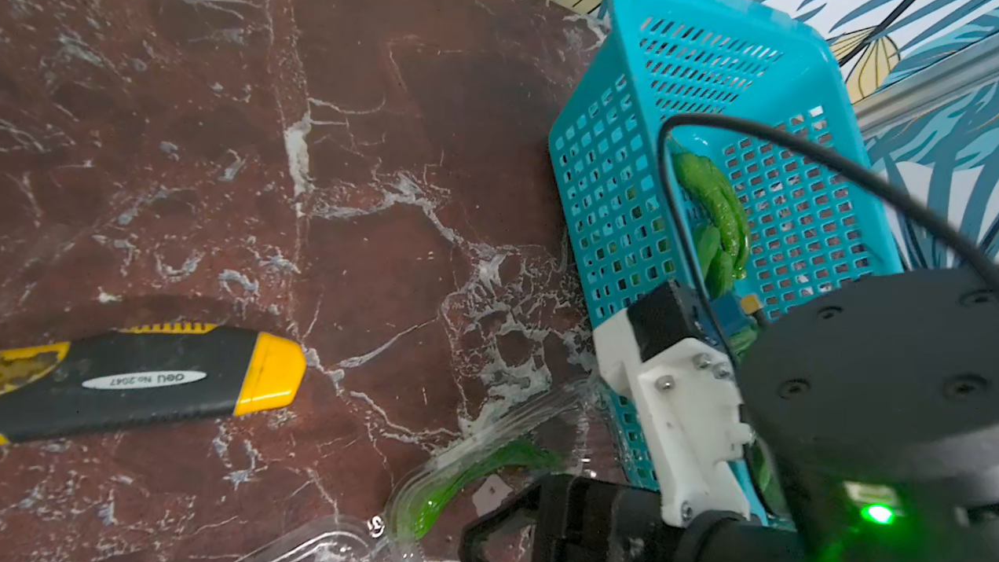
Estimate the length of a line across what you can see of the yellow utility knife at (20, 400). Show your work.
Actual size: about 2.9 cm
Edges: (14, 350), (25, 440)
Size in the image = sqrt((25 - 14)^2 + (440 - 350)^2) = 91 px
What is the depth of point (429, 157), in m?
0.312
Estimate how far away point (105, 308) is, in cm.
21.0
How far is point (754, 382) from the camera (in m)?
0.141
